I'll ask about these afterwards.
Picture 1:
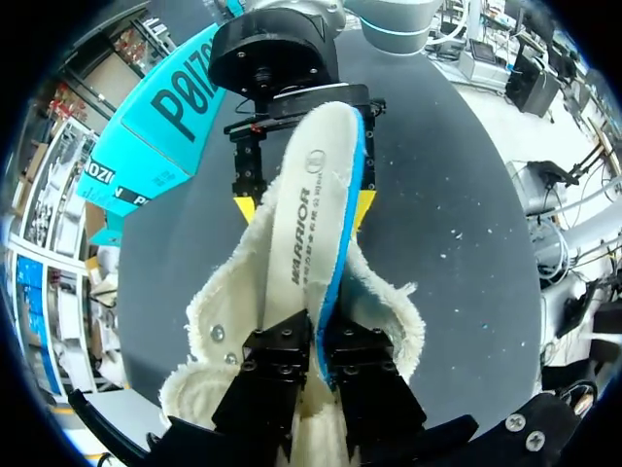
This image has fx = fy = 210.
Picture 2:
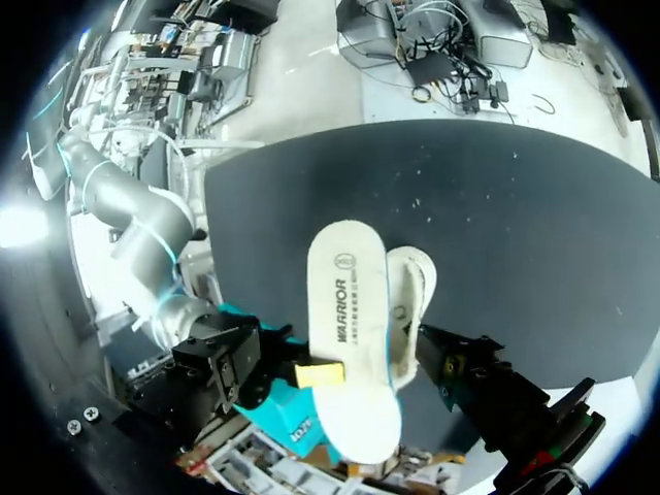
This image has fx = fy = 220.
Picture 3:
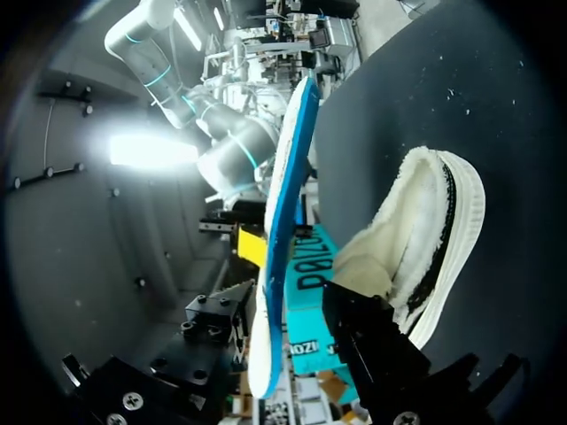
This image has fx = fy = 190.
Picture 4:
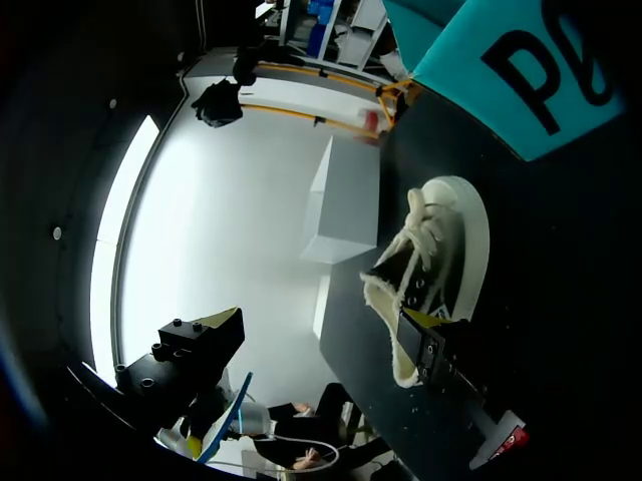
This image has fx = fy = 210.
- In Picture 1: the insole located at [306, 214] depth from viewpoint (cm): 9.9
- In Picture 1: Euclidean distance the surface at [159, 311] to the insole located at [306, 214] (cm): 26.0
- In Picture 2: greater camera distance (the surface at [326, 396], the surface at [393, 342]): surface at [393, 342]
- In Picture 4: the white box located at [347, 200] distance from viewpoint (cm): 48.8
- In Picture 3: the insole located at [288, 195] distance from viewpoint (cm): 8.6
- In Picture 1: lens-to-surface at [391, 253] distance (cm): 16.5
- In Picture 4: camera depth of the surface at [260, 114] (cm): 187.4
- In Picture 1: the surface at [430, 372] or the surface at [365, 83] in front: surface at [430, 372]
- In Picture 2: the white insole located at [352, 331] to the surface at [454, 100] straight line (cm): 93.9
